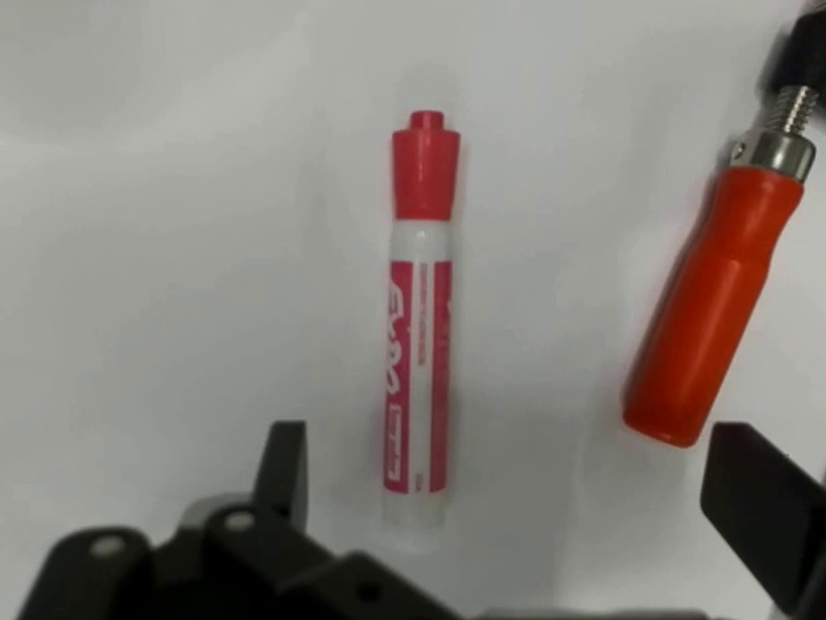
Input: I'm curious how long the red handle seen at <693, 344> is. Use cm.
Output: About 8.1 centimetres, I think.
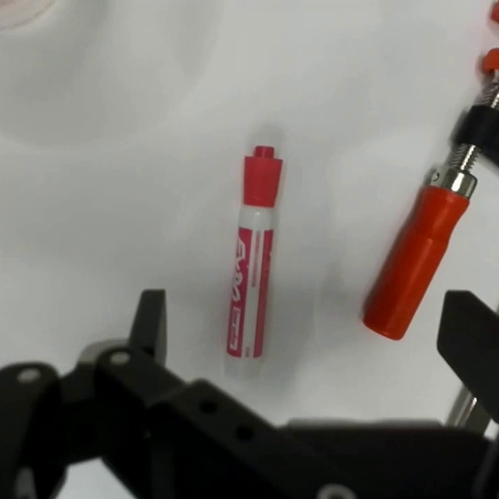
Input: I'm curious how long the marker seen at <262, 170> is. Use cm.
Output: About 12.0 centimetres, I think.
